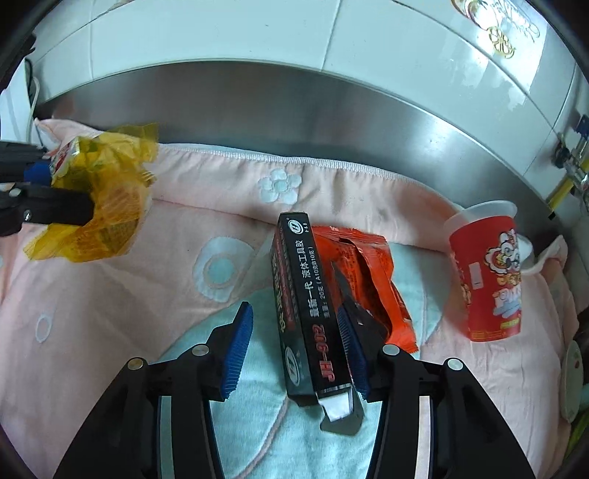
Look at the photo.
1. how far is it the point at (x=225, y=333) to the point at (x=253, y=363)
I need it in meters. Round it. Answer in a sentence.
The vector from the point at (x=225, y=333) to the point at (x=253, y=363) has a length of 0.05 metres.
2. how far is it the point at (x=313, y=192) to the point at (x=447, y=108)
I need it in meters. Round it. Answer in a sentence.
The vector from the point at (x=313, y=192) to the point at (x=447, y=108) has a length of 0.19 metres.
3. how far is it the point at (x=460, y=228) to the point at (x=218, y=424)
I need it in meters. Round it. Answer in a sentence.
The vector from the point at (x=460, y=228) to the point at (x=218, y=424) has a length of 0.23 metres.
4. At what distance from the camera does the point at (x=313, y=192) appear? I need it in meters. Round it. Answer in a sentence.
The scene depth at the point at (x=313, y=192) is 0.20 metres.
5. The point at (x=218, y=424) — depth? I need it in meters. Round it. Answer in a sentence.
Along the camera's viewing axis, the point at (x=218, y=424) is 0.10 metres out.
